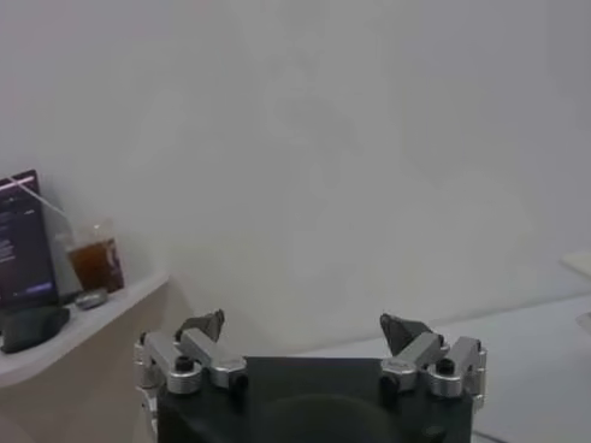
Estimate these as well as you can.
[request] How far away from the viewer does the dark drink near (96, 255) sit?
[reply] About 26.6 inches
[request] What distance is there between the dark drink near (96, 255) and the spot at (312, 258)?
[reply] About 14.8 inches
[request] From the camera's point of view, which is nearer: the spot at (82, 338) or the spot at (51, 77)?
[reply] The spot at (82, 338)
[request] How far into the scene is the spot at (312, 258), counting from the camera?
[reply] About 28.2 inches
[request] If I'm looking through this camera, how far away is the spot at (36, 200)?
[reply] About 29.7 inches
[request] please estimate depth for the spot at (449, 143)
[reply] About 25.9 inches
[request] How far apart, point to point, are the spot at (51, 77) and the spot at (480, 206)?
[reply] About 31.9 inches
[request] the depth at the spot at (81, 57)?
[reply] About 28.5 inches
